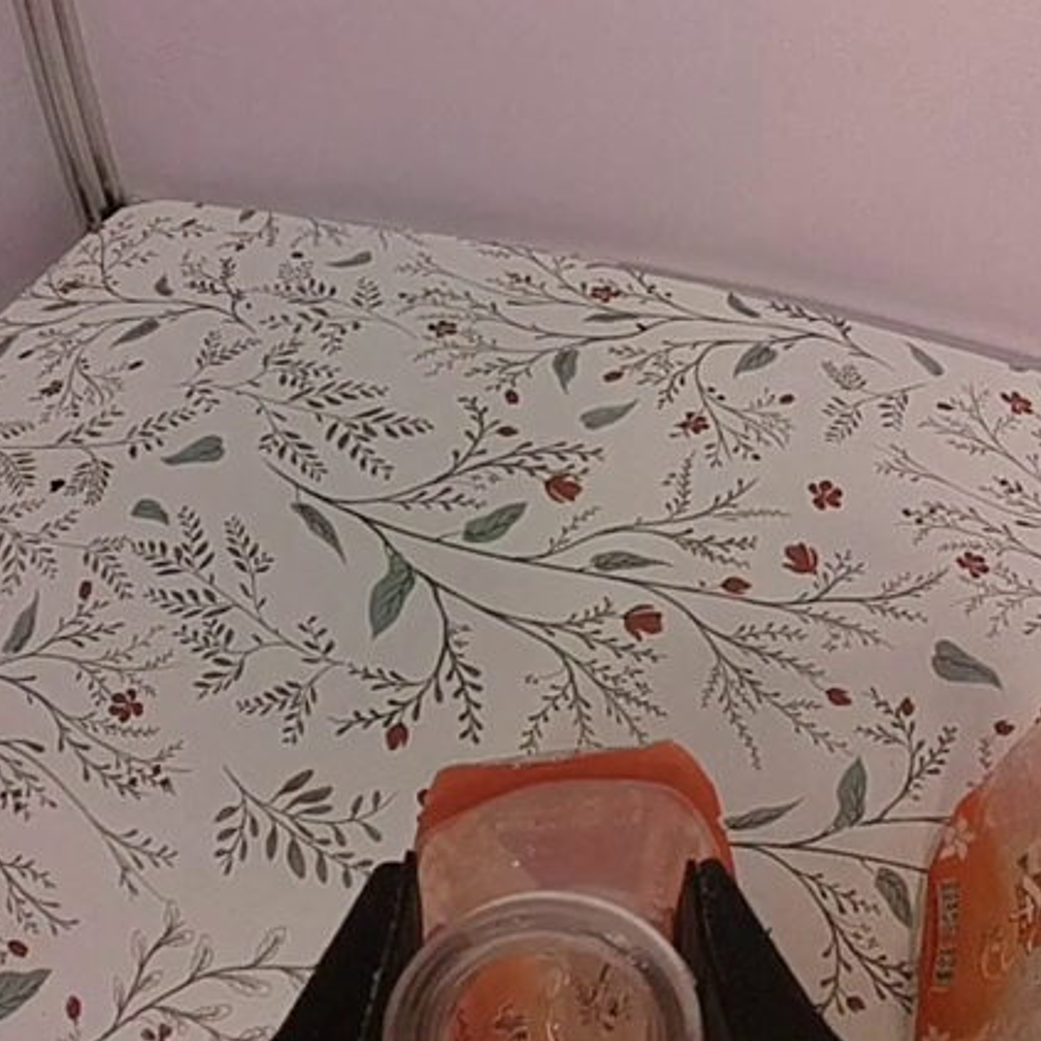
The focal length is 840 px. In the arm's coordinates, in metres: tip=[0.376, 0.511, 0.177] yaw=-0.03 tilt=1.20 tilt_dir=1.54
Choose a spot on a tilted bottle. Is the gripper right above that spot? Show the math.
Tilted bottle: pixel (561, 832)
Where the gripper would land: (553, 1029)
Gap right in the image ≈ 0.002 m
Gap up in the image ≈ 0.014 m
Image right, in the arm's axes = (cos(yaw), sin(yaw)) = (cos(-0.03), sin(-0.03)) = (1.000, -0.030)
Image up, in the arm's axes = (-sin(yaw), cos(yaw)) = (0.030, 1.000)
Move = gap right × image right + gap up × image up = 0.002 × (1.000, -0.030) + 0.014 × (0.030, 1.000) = (0.002, 0.014) m
Goal = tip + move = (0.376, 0.511) + (0.002, 0.014) = (0.378, 0.525) m
Length of the move = √(0.002² + 0.014²) = 0.014 m
Lined up (within 0.02 m)? 0.014 < 0.02, so yes
